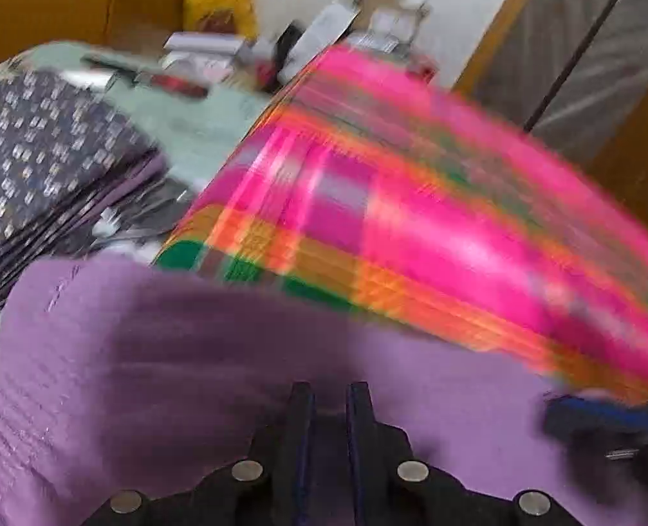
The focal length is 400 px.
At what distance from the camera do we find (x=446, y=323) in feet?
0.668

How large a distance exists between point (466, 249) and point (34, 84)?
0.417 m

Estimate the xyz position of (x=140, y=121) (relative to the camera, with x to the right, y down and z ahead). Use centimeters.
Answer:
(-22.7, -17.8, 43.1)

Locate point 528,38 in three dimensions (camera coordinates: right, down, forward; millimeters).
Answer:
(814, -929, 1251)

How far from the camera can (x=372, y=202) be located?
252mm

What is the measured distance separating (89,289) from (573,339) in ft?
0.963

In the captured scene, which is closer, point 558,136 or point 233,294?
point 233,294

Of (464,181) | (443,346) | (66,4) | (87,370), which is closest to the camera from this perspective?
(87,370)

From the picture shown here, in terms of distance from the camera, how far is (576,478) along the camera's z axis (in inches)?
5.42

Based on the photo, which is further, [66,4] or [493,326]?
[66,4]

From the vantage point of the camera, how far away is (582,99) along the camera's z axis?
1.363 meters

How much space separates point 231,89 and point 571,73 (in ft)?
4.946

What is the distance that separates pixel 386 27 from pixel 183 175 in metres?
0.946

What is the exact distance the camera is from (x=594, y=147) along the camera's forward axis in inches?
58.62

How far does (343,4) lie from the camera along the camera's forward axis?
995mm

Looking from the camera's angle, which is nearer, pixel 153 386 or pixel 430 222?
pixel 153 386

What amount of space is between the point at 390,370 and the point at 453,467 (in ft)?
0.147

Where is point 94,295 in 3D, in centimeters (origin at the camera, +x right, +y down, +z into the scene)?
(-8.0, 1.0, 12.1)

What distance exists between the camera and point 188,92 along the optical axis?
49.7cm

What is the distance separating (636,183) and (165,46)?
5.799ft

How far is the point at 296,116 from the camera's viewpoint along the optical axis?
0.958 ft

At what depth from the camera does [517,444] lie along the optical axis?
140mm

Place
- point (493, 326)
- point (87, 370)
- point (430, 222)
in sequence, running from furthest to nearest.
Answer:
point (430, 222) > point (493, 326) > point (87, 370)
